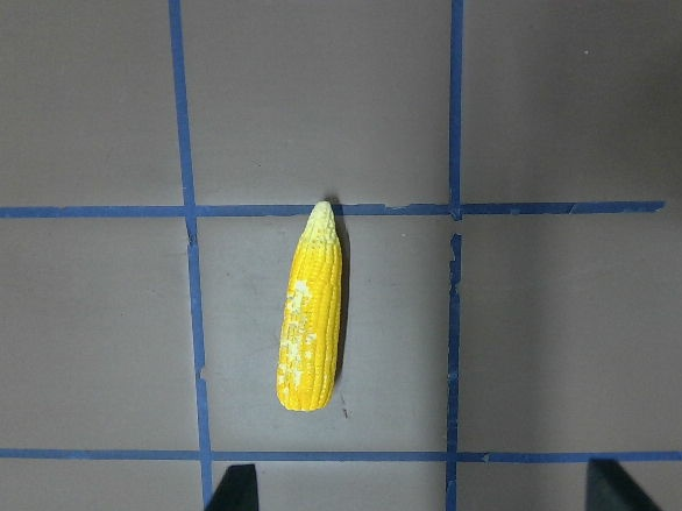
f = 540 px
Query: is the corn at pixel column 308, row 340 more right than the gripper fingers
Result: No.
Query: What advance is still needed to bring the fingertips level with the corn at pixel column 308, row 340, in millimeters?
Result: 306
